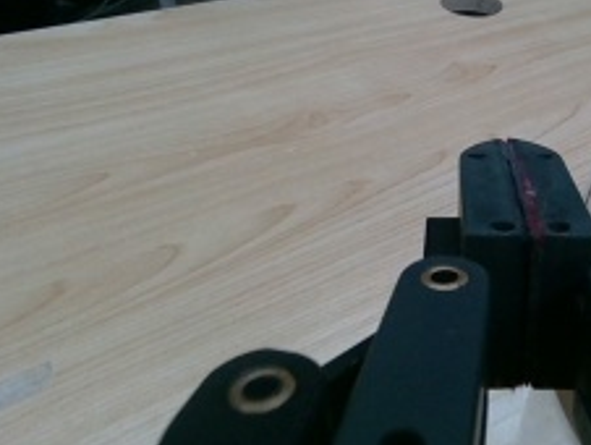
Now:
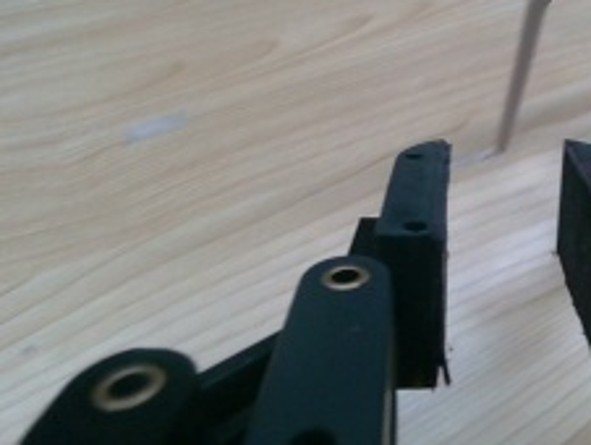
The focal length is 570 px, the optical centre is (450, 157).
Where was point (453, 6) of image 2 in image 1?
[387, 188]
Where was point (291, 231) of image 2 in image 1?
out of view
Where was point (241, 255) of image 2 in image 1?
out of view
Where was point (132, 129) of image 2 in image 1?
out of view
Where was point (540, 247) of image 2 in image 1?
out of view
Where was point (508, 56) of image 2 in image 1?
hidden
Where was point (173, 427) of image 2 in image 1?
on the gripper
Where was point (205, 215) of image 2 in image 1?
out of view
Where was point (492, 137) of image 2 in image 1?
hidden
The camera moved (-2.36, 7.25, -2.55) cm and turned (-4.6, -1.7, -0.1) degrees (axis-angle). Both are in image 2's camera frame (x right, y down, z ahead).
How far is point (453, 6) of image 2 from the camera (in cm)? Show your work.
Match in image 1: (387, 188)
Lens distortion: small
Corrected for the turn = (387, 188) rotated by (4.6, 1.7, 0.1) degrees = (404, 142)
Disparity in y = 142 - 6 = 136 px
Pixels from centre = 142 - 157 = -15 px
Depth = (focal length * move down - pixels from centre * move ahead) / disparity = (570 * 7.25 - (-15) * (-2.55)) / 136 = (4132.5 - 38.25) / 136 = 4094.25 / 136 = 30.1 cm
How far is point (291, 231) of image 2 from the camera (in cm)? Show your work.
Match in image 1: out of view, so can't triangulate
Depth by eye: about 18.7 cm
